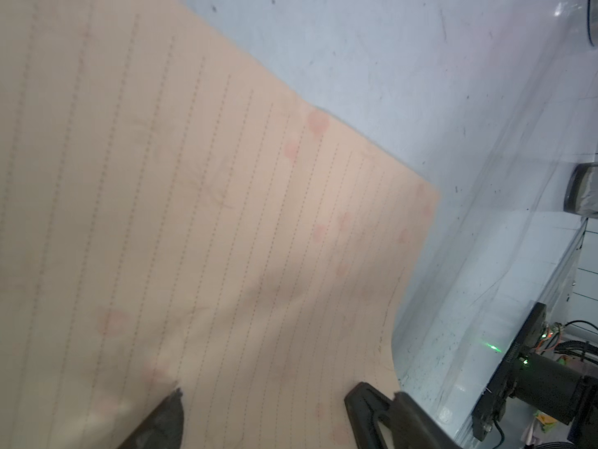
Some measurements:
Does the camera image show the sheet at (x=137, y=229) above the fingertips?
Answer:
yes
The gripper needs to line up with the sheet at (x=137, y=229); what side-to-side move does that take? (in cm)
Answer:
left by 3.5
